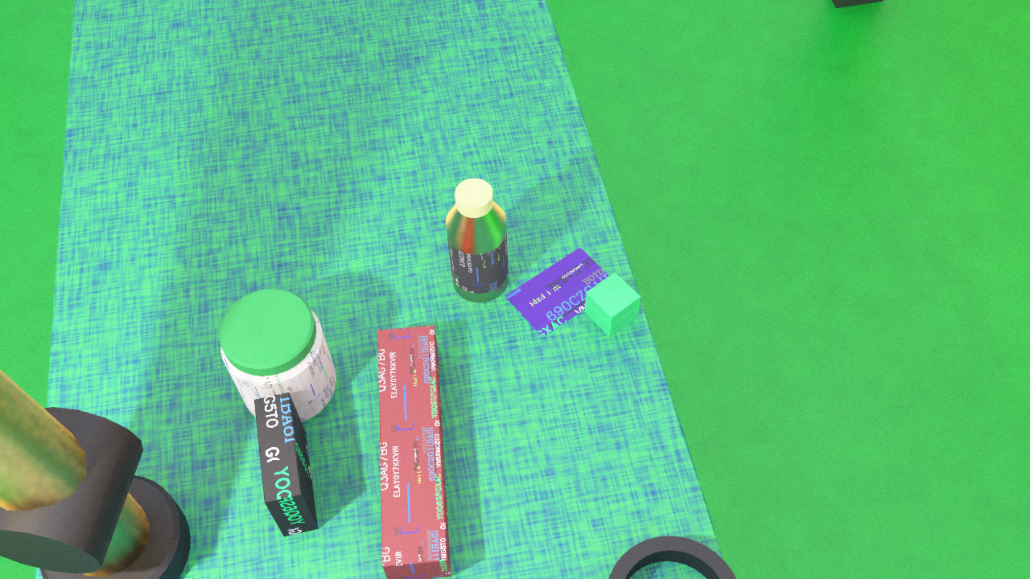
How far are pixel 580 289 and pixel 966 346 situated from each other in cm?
99.9

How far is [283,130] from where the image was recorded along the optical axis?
3.335ft

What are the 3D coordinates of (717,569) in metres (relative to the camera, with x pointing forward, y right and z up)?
(0.739, 0.146, -0.202)

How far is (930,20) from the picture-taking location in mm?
2066

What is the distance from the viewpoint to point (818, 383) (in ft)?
5.280

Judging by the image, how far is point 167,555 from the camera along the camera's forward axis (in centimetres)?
74.1

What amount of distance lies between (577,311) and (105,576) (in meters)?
0.425

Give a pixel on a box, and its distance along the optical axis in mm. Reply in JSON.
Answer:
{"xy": [412, 456], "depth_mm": 777}

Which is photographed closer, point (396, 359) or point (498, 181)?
point (396, 359)

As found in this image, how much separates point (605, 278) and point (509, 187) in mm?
136

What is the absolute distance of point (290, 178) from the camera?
98.2 centimetres

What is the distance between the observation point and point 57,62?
2.039 meters

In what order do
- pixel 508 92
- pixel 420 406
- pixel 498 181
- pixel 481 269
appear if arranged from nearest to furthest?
1. pixel 420 406
2. pixel 481 269
3. pixel 498 181
4. pixel 508 92

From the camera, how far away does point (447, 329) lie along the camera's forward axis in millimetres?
884

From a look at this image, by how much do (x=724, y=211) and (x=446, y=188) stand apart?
93.8cm

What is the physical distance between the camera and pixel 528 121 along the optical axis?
1018mm

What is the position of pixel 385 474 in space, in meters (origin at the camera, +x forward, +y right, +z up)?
(0.769, -0.097, -0.139)

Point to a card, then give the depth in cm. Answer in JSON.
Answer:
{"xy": [557, 292], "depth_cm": 90.3}
